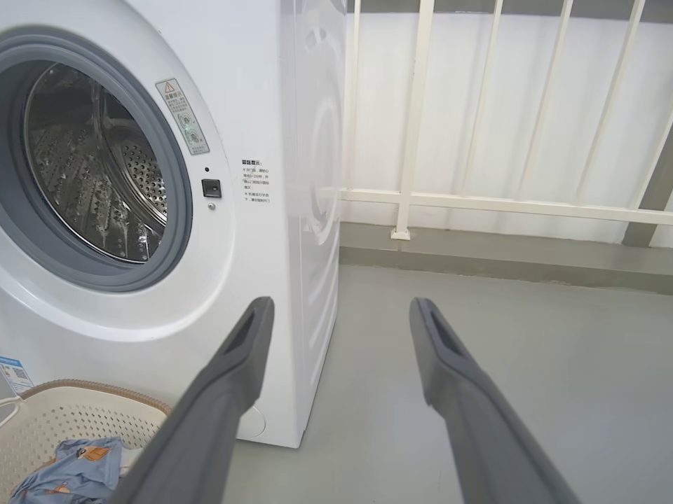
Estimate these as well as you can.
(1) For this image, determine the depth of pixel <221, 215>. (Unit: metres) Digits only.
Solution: 0.411
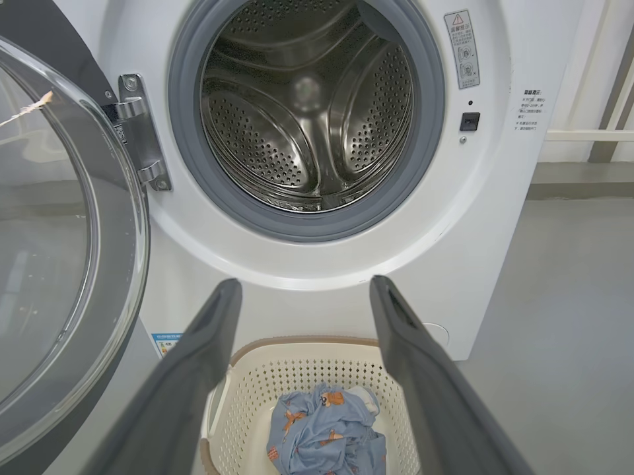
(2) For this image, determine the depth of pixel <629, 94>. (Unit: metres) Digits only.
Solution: 1.212
